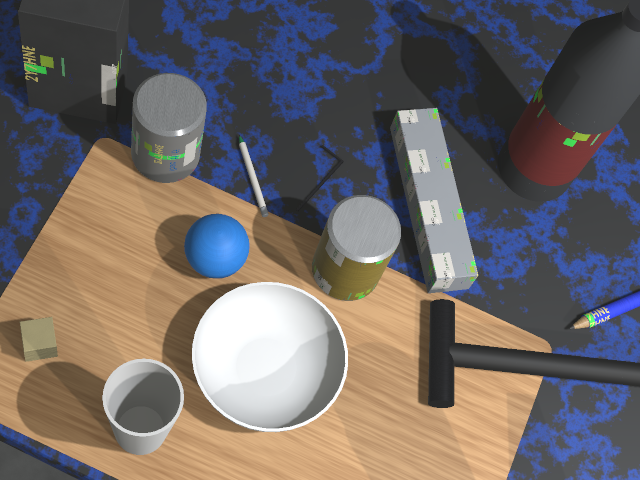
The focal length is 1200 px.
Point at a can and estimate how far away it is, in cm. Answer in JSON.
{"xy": [355, 247], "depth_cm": 116.8}
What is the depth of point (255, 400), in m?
1.198
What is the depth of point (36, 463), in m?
2.071
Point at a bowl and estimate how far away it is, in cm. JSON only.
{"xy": [269, 357], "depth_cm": 121.9}
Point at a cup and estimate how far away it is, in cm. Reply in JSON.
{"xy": [142, 404], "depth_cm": 117.3}
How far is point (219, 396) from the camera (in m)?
1.182
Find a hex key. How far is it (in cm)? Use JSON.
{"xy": [324, 180], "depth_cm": 131.6}
